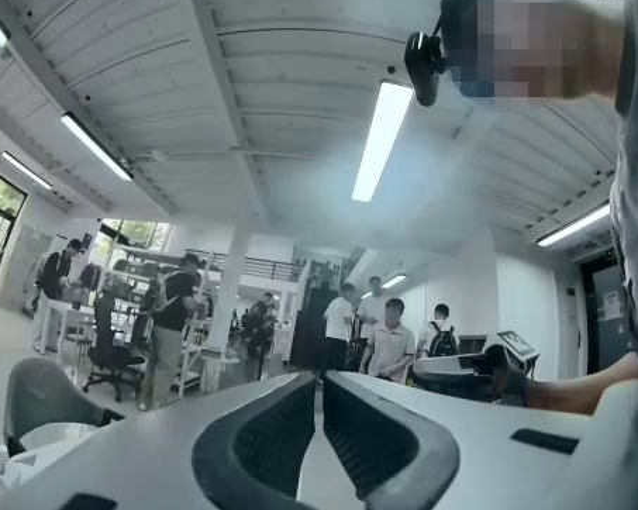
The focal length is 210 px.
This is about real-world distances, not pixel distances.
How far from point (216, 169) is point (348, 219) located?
207.3cm

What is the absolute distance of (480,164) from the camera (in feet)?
6.092

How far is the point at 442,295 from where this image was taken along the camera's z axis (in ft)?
11.458

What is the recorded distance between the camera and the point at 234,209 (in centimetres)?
350.6

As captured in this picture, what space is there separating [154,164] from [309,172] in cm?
222.3

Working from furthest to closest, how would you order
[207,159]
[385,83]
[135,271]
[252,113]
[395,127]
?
[135,271] → [207,159] → [252,113] → [395,127] → [385,83]

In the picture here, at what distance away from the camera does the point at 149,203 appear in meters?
3.406

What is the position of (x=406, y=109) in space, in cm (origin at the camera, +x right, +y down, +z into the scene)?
(54.4, -91.6, 114.1)

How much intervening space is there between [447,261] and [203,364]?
4.447 metres

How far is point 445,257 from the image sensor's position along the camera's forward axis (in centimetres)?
342.8

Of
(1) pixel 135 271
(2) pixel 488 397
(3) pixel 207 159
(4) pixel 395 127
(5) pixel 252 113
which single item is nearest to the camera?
(2) pixel 488 397

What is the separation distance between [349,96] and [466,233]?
281.8 cm

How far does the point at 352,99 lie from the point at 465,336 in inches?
129.54

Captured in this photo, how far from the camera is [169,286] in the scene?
73.06 inches

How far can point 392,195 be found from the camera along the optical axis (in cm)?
261.8

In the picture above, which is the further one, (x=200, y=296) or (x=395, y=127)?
(x=200, y=296)

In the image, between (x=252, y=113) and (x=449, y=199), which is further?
(x=449, y=199)

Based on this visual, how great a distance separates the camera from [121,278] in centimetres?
269.3

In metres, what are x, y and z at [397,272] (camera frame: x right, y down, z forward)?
(1.756, 0.385, 4.565)

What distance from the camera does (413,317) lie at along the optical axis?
4322 millimetres

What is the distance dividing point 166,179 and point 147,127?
1064 mm

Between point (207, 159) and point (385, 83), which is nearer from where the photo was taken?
point (385, 83)

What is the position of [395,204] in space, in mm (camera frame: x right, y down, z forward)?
(1044, -694, 2810)
